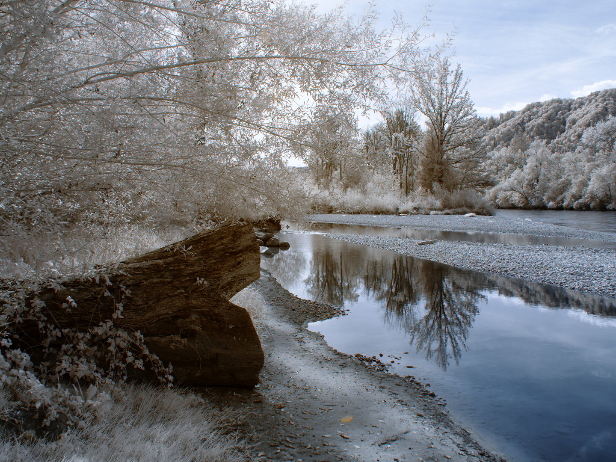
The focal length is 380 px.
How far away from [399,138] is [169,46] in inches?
129

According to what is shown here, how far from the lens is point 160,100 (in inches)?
112

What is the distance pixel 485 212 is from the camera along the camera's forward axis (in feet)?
85.5

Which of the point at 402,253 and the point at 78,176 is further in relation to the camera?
the point at 402,253

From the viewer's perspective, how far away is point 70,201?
283 centimetres

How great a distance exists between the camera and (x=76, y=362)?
104 inches

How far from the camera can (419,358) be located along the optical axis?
15.8 feet

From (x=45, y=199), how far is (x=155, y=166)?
76 centimetres

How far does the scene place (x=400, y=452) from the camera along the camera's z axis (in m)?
2.83

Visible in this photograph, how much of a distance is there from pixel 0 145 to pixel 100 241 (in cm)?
167

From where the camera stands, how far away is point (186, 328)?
3280 millimetres

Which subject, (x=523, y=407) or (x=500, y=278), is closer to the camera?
(x=523, y=407)

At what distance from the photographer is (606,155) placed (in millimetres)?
37792

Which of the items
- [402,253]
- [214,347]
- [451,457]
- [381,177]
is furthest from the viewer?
[381,177]

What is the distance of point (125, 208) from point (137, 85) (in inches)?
38.4

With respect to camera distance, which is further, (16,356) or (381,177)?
(381,177)

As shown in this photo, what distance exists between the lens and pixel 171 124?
3.49 meters

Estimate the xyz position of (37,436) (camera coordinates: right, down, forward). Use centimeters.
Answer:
(-148, 112, 208)

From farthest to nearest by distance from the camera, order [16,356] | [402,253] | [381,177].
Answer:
1. [381,177]
2. [402,253]
3. [16,356]

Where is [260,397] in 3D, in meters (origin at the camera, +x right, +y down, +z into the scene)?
(-0.43, 1.51, 3.47)

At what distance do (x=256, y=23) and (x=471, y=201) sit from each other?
26.5 m

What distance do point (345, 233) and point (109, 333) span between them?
53.1ft

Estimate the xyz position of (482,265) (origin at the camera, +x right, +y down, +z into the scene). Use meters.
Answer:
(4.78, 0.96, 10.50)
